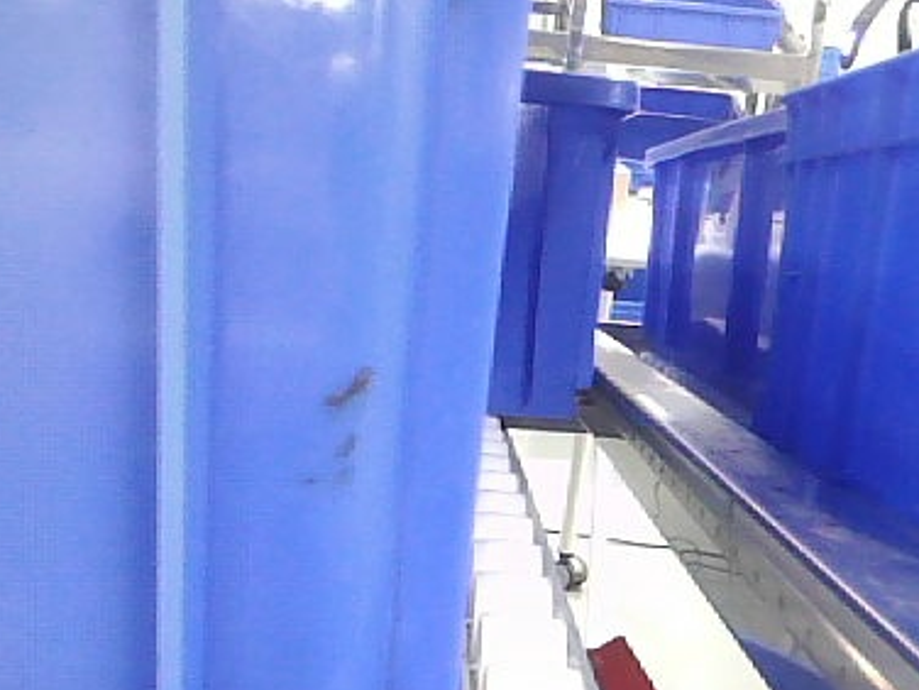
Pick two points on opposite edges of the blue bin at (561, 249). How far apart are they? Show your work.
True span ≈ 19.4 cm
Endpoints: (542, 417), (581, 77)
Apparent span = √((581 − 542)² + (417 − 77)²) = 342 px
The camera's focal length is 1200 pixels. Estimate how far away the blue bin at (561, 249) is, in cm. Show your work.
Distance = focal length × true span ÷ apparent span = 1200 × 19.4 ÷ 342 = 68.1 cm
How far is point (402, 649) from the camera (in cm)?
20.6
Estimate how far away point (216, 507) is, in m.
0.173
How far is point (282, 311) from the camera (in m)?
0.171
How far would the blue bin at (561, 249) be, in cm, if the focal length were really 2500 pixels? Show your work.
Distance = focal length × true span ÷ apparent span = 2500 × 19.4 ÷ 342 = 141.8 cm
